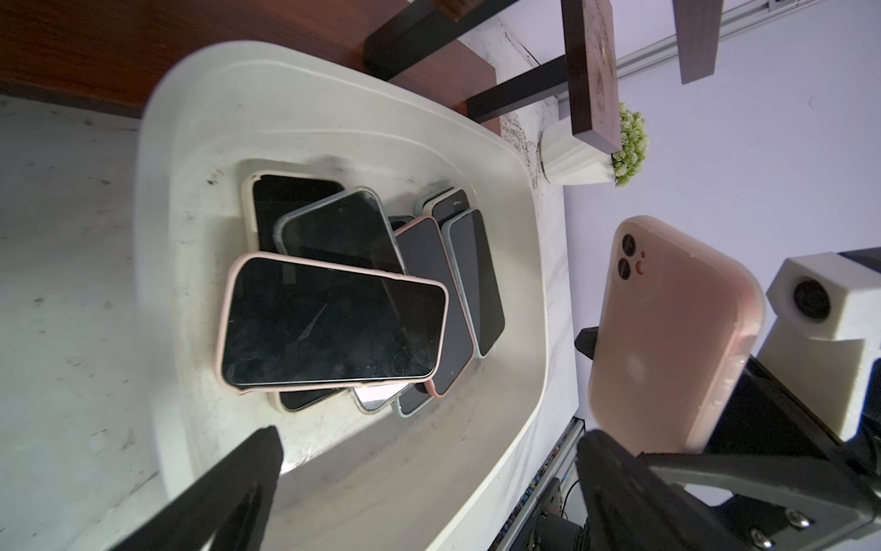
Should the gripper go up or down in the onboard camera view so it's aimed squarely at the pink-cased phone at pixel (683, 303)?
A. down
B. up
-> B
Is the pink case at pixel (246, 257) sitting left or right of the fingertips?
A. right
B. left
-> B
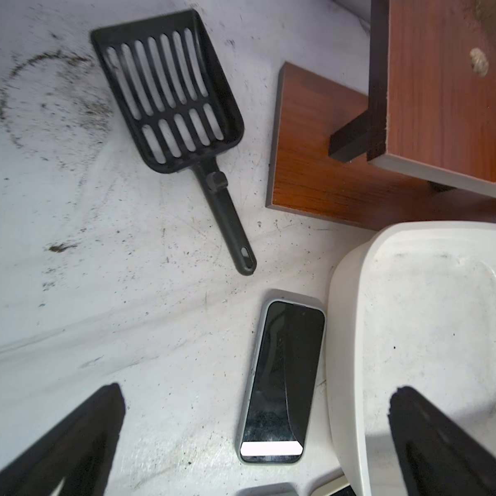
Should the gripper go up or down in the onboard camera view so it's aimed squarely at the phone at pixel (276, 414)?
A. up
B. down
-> B
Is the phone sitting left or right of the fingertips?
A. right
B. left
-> A
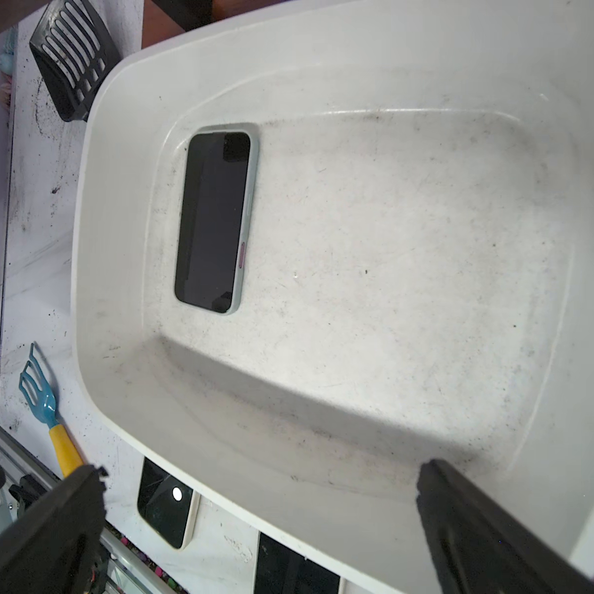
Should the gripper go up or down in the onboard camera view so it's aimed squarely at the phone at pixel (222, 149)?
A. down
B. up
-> B
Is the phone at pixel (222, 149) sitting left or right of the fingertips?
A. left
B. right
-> A
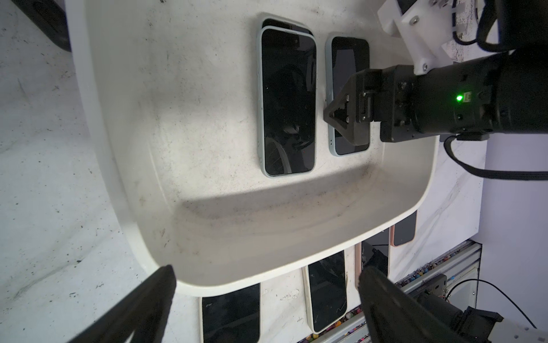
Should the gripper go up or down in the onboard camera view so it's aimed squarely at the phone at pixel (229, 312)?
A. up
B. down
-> B
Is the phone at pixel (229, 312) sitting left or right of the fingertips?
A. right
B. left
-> B
